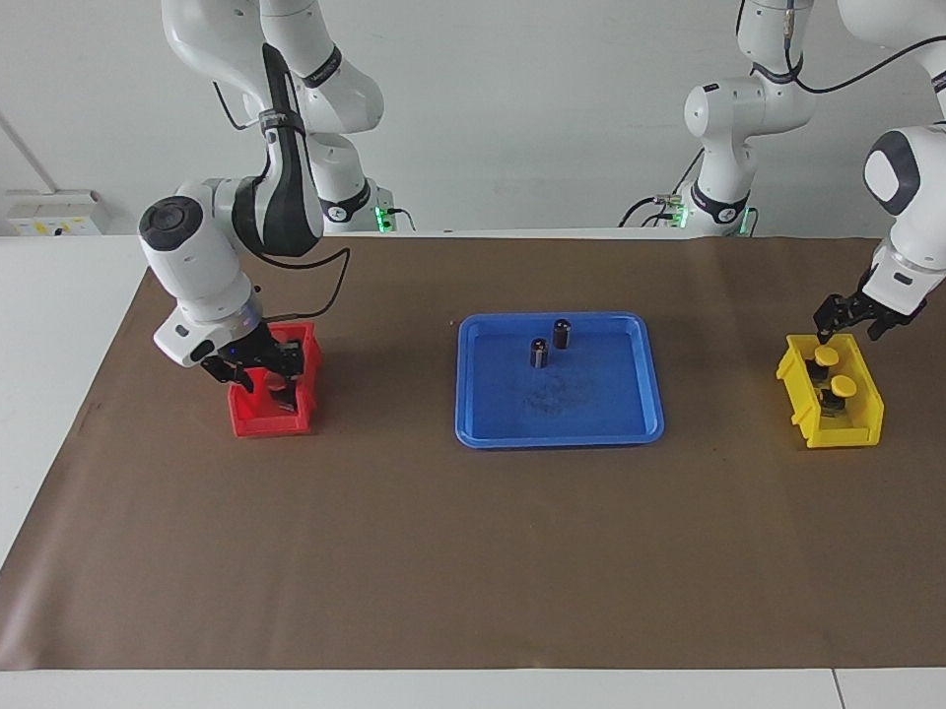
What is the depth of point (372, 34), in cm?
151.6
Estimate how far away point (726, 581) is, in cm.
85.2
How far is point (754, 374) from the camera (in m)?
1.050
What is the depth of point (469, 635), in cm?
80.5
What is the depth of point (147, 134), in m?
1.710
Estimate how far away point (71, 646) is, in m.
0.788
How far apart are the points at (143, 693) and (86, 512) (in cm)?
28.7
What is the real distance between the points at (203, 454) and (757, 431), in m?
0.885
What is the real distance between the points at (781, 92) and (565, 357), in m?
0.626
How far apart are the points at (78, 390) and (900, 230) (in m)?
1.266
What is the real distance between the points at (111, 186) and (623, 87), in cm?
155.8
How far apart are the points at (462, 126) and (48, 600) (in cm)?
142.7
